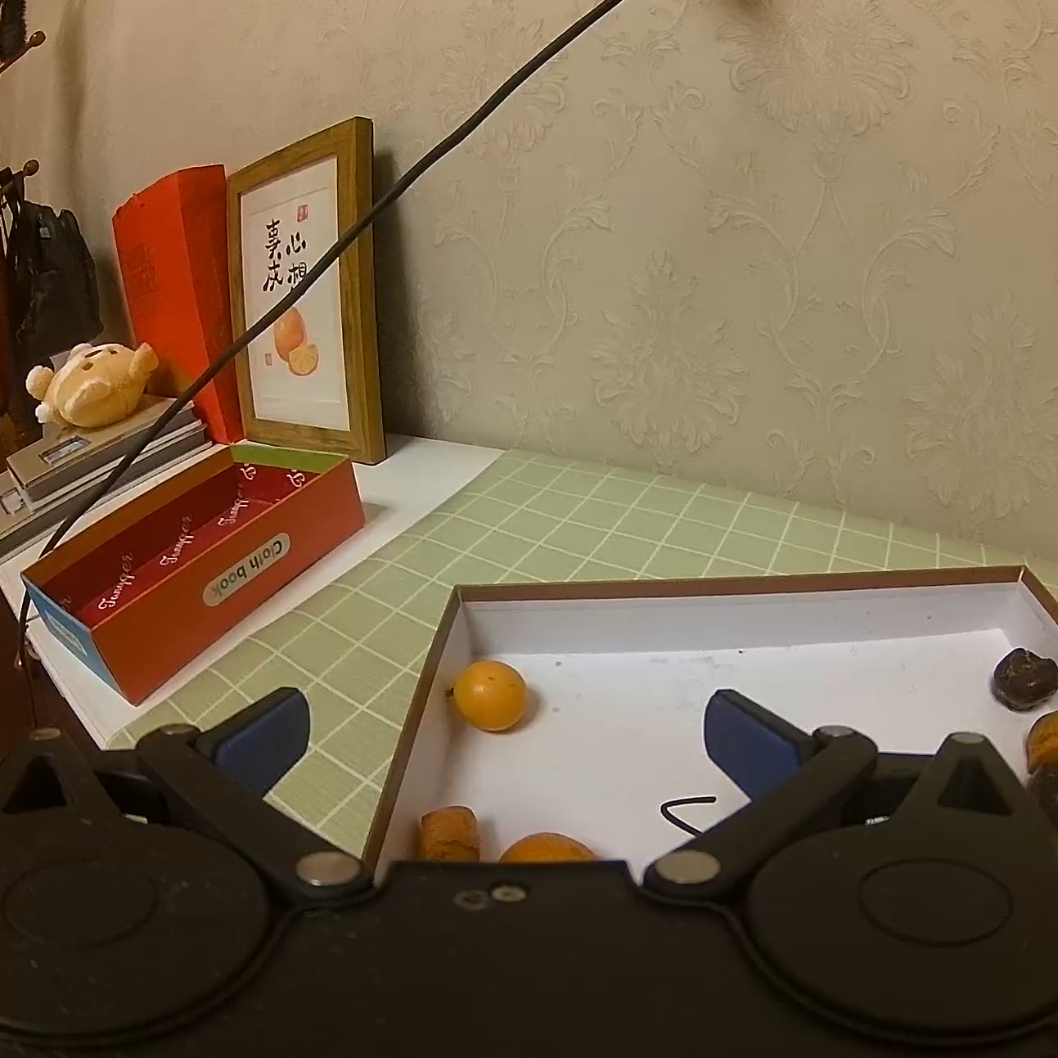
Told to pick the object farther left in the photo, which should the robot choose: the dark fruit near (1026, 679) or the orange near (490, 694)? the orange
If the box near (190, 538) were dragged vertically to the bottom of the photo, would the bottom-right quarter contain it? no
Assuming the lens faces south, is the orange near (490, 694) west or east of the dark fruit near (1026, 679)? east
Pulling a blind down over this picture from the top, which disappears first: the orange near (490, 694) or the plush toy? the plush toy
Would a student be correct in claiming the camera is closer to the dark fruit near (1026, 679) than to the plush toy? yes
If this photo were flipped top-to-bottom, on which side of centre would the shallow white cardboard tray near (894, 653) be: left or right? right
